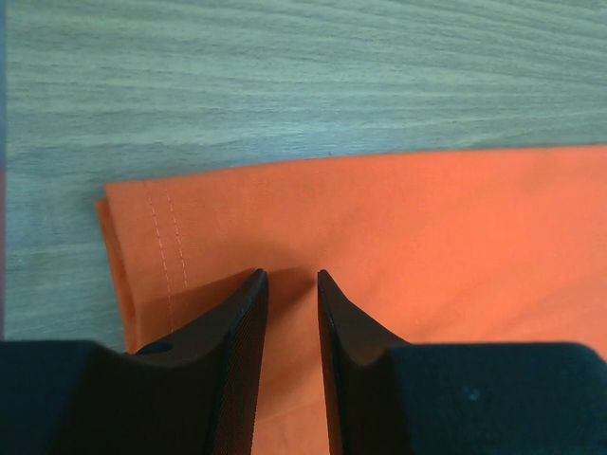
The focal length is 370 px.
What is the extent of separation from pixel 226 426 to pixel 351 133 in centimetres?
13.0

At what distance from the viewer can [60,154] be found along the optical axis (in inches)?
4.99

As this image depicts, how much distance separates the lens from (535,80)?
209mm

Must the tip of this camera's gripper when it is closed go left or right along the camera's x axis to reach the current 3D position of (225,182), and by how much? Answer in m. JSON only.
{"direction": "left", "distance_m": 0.024}

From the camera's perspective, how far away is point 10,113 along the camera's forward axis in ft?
0.40

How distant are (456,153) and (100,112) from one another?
157 mm

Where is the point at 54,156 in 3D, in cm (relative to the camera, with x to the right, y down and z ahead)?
(-8.7, -2.6, 12.6)

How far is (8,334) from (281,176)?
0.11m

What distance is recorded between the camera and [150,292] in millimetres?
132

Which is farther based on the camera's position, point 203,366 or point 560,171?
point 560,171

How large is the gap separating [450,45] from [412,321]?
140mm

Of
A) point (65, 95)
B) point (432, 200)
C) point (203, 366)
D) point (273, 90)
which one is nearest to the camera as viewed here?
point (203, 366)

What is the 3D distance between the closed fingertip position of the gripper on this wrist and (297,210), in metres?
0.03

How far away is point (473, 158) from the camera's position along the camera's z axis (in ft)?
0.61

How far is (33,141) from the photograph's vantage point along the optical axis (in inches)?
4.87

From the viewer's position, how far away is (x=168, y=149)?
140mm

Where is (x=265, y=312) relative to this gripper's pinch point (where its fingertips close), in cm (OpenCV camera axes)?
(-1.0, 1.3, -1.1)

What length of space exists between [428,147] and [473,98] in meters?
0.04

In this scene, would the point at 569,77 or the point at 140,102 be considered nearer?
the point at 140,102

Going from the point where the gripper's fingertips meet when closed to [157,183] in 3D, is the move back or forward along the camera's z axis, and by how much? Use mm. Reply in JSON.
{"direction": "back", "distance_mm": 19}

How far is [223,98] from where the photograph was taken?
146 mm

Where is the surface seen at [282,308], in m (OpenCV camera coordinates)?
(-0.010, 0.031, 0.151)

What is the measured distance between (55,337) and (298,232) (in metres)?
0.10

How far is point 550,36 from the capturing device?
212 mm

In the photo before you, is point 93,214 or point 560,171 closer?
point 93,214

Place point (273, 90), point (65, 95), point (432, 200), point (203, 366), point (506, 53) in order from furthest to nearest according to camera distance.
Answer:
point (506, 53)
point (432, 200)
point (273, 90)
point (65, 95)
point (203, 366)

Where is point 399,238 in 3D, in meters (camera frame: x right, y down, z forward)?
(0.043, 0.003, 0.172)
